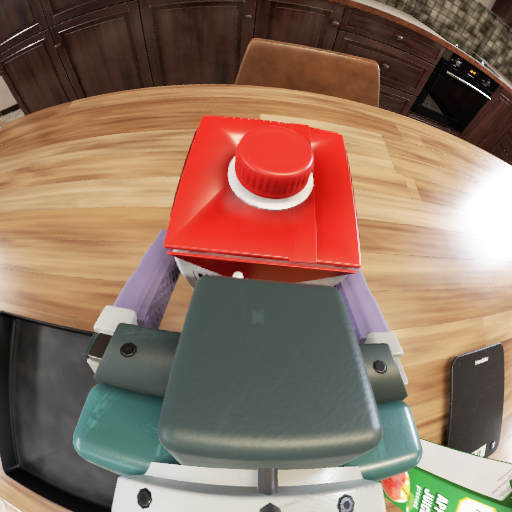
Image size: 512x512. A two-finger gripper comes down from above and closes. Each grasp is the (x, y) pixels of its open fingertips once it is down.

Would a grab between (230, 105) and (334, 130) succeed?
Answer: No

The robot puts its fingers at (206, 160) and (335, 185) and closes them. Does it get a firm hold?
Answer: Yes

